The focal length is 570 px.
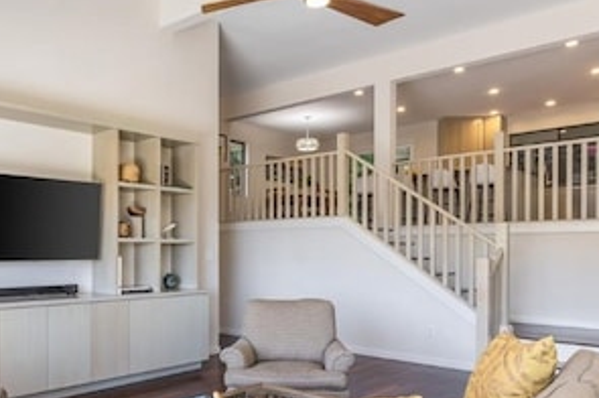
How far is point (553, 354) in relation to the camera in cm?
251

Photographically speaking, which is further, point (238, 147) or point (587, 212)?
point (238, 147)

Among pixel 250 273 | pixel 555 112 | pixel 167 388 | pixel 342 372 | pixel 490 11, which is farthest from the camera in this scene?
pixel 555 112

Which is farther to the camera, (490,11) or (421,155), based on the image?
(421,155)

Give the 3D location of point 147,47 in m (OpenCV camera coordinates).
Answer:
(-1.53, -1.47, 5.65)

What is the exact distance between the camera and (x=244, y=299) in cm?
767

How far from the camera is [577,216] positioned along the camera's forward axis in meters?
7.36

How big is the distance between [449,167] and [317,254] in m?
1.87

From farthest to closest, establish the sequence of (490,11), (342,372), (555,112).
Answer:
(555,112) → (490,11) → (342,372)

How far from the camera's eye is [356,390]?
4.91 meters

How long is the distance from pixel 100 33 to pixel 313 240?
3.35 meters

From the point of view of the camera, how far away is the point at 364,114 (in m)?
10.4

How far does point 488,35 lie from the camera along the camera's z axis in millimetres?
6627

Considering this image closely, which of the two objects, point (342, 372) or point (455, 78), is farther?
point (455, 78)

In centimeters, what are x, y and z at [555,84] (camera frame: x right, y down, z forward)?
(366, -162, 912)

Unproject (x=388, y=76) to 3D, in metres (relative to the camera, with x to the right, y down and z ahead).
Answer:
(1.03, -1.46, 7.34)

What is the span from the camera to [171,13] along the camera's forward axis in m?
5.64

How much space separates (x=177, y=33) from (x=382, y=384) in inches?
158

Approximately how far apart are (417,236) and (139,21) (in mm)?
3721

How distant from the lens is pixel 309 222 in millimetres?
7028

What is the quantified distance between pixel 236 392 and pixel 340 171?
429cm

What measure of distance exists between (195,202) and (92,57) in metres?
1.65

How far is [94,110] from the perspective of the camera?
5.13 m
